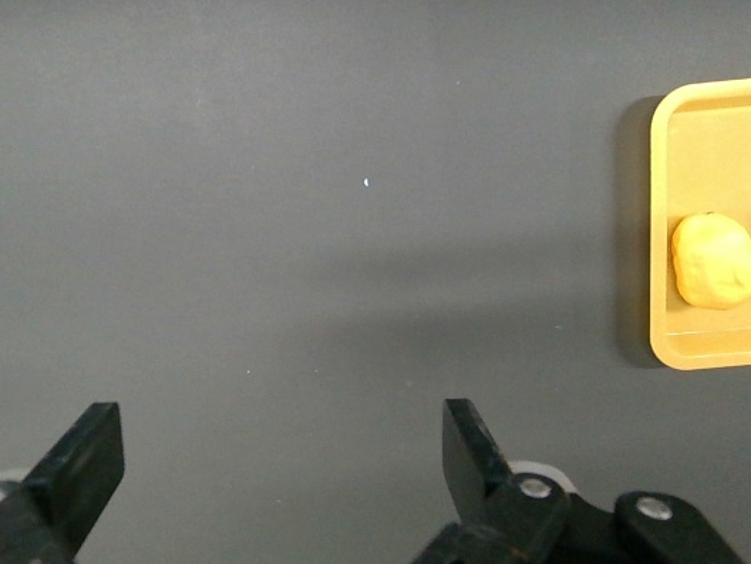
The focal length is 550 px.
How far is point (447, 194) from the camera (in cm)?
51.9
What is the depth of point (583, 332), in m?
0.54
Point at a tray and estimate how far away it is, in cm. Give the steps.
Pixel: (710, 128)
Opposite edges: (709, 83), (709, 366)
Size in the image = 366 − 83 = 283 px
Actual size ≈ 26.3 cm
Distance from the camera = focal length × actual size / size in the image = 550 × 26.3 / 283 = 51.1 cm
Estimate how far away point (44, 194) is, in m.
0.52
